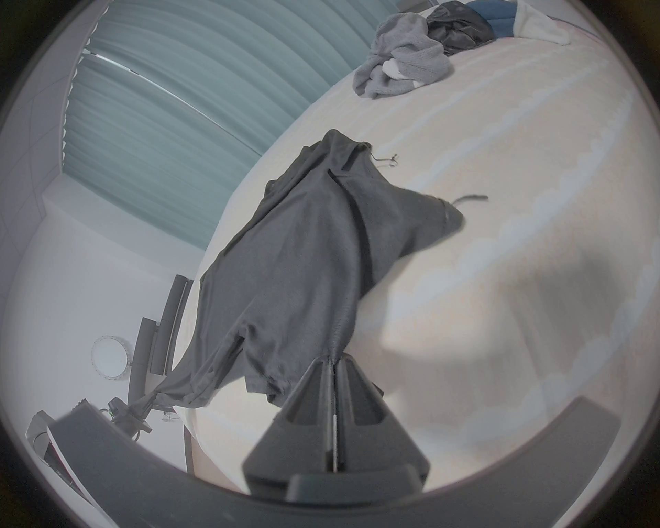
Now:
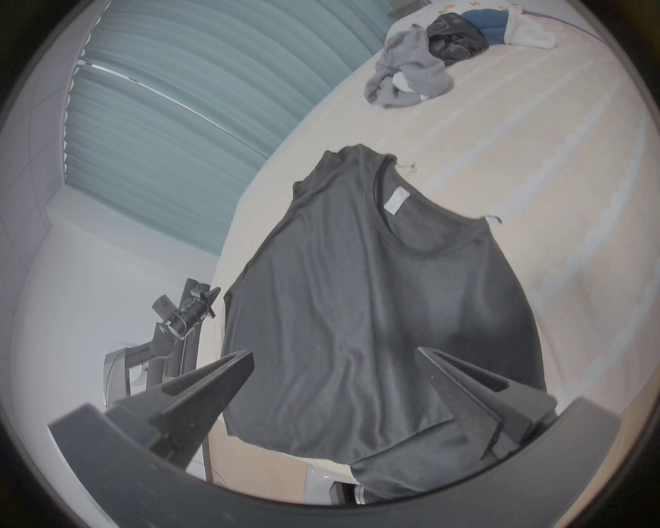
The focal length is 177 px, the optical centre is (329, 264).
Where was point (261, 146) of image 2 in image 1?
[256, 144]
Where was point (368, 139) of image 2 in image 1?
[348, 130]
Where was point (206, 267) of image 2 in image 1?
[193, 262]
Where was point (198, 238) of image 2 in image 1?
[190, 233]
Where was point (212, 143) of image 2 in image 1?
[207, 137]
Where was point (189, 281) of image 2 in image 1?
[178, 276]
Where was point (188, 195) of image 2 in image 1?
[181, 189]
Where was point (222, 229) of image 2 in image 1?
[213, 226]
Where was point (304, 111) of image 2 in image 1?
[300, 110]
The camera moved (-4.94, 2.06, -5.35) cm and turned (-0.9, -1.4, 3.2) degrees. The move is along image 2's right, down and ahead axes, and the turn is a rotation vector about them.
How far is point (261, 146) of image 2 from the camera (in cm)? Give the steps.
Same point in image 1: (256, 144)
Lens distortion: too large to triangulate
Depth ≈ 128.3 cm
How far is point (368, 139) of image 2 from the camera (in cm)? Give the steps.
Same point in image 1: (348, 130)
Lens distortion: too large to triangulate
Depth ≈ 29.6 cm
